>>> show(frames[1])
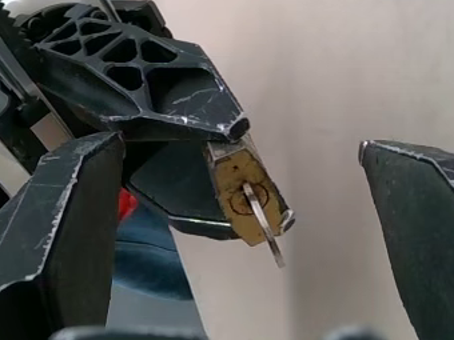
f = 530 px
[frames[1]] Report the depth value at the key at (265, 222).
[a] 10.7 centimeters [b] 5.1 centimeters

a

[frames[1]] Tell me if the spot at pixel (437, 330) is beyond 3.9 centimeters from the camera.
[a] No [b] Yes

b

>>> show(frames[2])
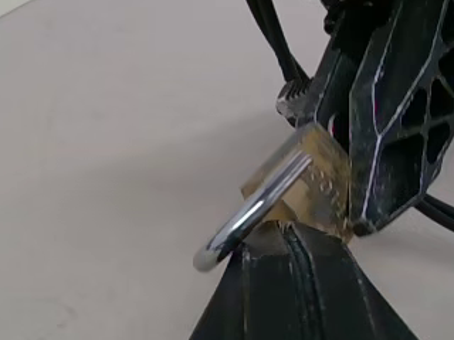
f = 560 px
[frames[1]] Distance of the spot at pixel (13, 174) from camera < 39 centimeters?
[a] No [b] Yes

b

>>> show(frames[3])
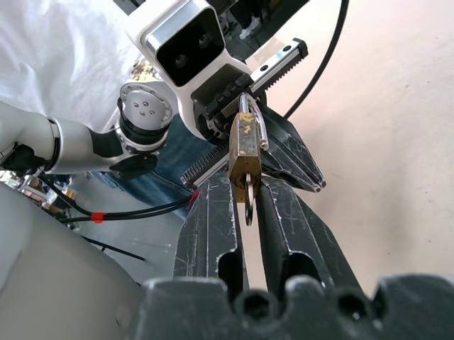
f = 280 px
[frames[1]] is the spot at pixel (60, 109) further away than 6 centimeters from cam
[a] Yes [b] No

a

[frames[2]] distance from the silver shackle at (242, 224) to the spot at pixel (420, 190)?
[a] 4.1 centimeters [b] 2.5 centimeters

a

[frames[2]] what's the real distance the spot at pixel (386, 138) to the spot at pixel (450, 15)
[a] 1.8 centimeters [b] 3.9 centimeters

b

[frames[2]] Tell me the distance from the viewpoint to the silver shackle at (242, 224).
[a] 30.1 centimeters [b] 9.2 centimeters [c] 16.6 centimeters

b

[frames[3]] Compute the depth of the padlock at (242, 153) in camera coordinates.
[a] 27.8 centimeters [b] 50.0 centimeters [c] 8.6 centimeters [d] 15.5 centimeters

c

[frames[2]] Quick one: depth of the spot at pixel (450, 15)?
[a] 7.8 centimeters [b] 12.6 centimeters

b

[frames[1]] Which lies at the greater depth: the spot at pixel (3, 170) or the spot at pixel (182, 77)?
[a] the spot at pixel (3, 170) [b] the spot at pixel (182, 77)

a

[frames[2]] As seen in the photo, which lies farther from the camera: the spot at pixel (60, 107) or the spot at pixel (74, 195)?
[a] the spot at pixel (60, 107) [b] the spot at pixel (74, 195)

a

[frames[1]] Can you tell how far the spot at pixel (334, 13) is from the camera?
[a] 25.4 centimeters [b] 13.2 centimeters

a

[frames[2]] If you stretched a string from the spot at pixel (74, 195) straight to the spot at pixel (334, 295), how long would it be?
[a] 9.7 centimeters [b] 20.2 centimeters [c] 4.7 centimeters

b

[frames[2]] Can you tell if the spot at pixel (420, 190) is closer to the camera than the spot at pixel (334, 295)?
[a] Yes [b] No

b

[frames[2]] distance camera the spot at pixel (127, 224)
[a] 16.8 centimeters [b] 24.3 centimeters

b

